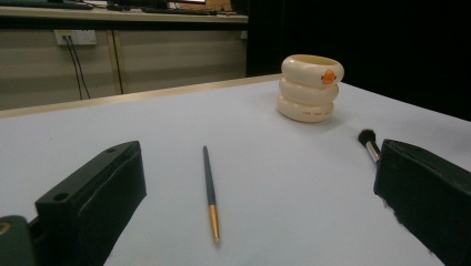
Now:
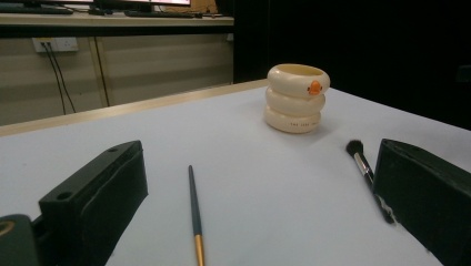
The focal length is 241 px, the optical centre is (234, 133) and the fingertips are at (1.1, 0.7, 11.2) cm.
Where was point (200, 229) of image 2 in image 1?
[214, 201]
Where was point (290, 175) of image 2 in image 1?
[302, 160]
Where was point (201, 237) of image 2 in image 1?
[215, 207]
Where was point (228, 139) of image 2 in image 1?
[241, 125]
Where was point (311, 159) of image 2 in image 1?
[324, 147]
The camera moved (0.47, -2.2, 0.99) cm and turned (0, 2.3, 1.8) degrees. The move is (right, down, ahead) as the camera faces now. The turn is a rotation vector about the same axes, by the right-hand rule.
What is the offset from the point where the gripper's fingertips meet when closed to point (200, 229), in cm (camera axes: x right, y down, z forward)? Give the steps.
Match in image 1: (214, 201)
Lens distortion: small
With the camera's turn undone = (214, 201) rotated by (0, -2.3, -1.8) degrees = (206, 202)
Disparity in y = 202 − 229 = -27 px
Pixels from centre = 202 − 133 = 69 px
Depth = (focal length × move down − pixels from centre × move ahead) / disparity = (241 × (-2.2) − 69 × 0.99) / (-27) = (-530.2 − 68.31) / (-27) = -598.51 / (-27) = 22.2 cm
Right of the camera ≈ -3.2 cm
Down from the camera ≈ 9.0 cm
From the fingertips = (right, down, depth) − fingertips = (-3.2, 9.0, 22.2) − (1.1, 0.7, 11.2) = (-4.3, 8.3, 11.0) cm
Is that point where the fingertips would close? no
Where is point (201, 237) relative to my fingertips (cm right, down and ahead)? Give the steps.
Match in image 1: (215, 207)
Lens distortion: small
With the camera's turn undone = (215, 207) rotated by (0, -2.3, -1.8) degrees = (208, 208)
Disparity in y = 208 − 237 = -29 px
Pixels from centre = 208 − 133 = 75 px
Depth = (focal length × move down − pixels from centre × move ahead) / disparity = (241 × (-2.2) − 75 × 0.99) / (-29) = (-530.2 − 74.25) / (-29) = -604.45 / (-29) = 20.8 cm
Right of the camera = (x − centre x) × depth / focal length = (201 − 234) × 20.8 / 241 = -2.8 cm
Down from the camera = (y − centre y) × depth / focal length = (237 − 133) × 20.8 / 241 = 9.0 cm
From the fingertips = (right, down, depth) − fingertips = (-2.8, 9.0, 20.8) − (1.1, 0.7, 11.2) = (-3.9, 8.3, 9.6) cm
Is that point where the fingertips would close? no
